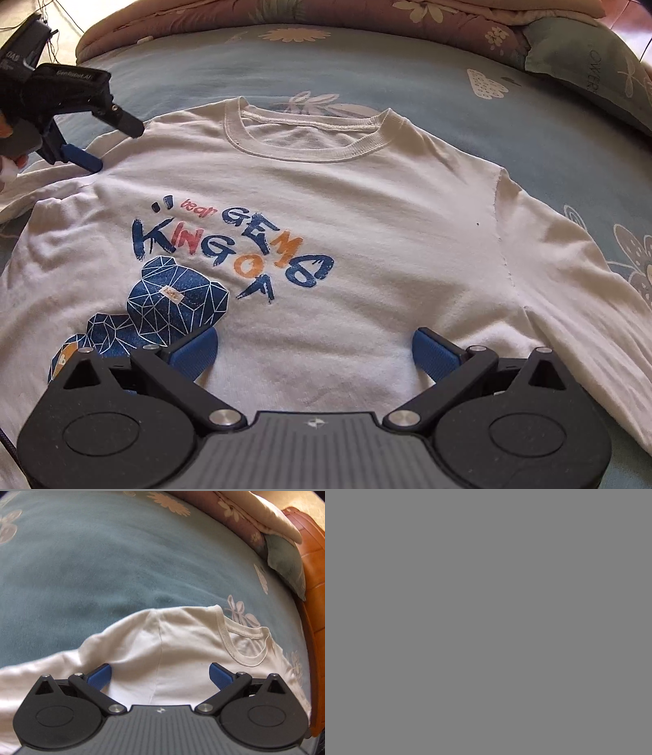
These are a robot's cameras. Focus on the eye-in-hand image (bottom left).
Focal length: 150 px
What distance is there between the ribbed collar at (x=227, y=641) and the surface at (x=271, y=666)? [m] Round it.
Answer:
The surface at (x=271, y=666) lies at a distance from the ribbed collar at (x=227, y=641) of about 0.14 m.
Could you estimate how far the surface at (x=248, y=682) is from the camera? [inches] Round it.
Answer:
In this image, the depth of the surface at (x=248, y=682) is roughly 3 in.
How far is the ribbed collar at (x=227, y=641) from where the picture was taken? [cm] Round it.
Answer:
The ribbed collar at (x=227, y=641) lies at roughly 22 cm from the camera.
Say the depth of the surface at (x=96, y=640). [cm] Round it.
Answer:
The surface at (x=96, y=640) is at a depth of 14 cm.
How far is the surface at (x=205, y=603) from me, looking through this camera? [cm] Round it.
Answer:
The surface at (x=205, y=603) is at a depth of 24 cm.
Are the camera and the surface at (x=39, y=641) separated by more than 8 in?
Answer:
No.
